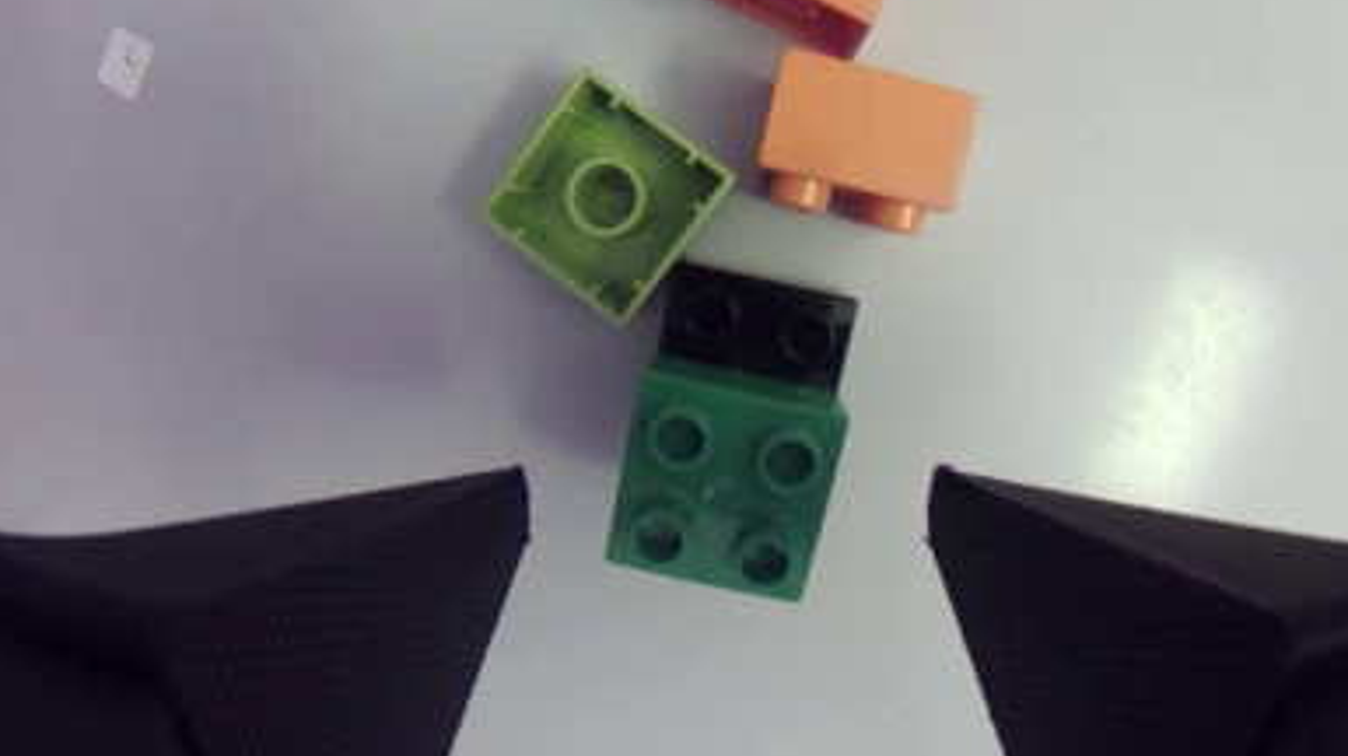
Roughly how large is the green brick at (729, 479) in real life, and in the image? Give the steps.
Actual size: about 3.1 cm
Endpoints: (626, 456), (828, 502)
Size in pixels = sqrt((828 - 626)^2 + (502 - 456)^2) = 207 px
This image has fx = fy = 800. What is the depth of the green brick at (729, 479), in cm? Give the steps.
Distance from the camera = focal length * actual size / size in pixels = 800 * 3.1 / 207 = 12.0 cm
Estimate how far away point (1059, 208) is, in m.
0.149
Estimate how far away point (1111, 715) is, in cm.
6.2
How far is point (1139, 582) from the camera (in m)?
0.060
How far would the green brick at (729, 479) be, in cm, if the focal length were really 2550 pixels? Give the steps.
Distance from the camera = focal length * actual size / size in pixels = 2550 * 3.1 / 207 = 38.2 cm
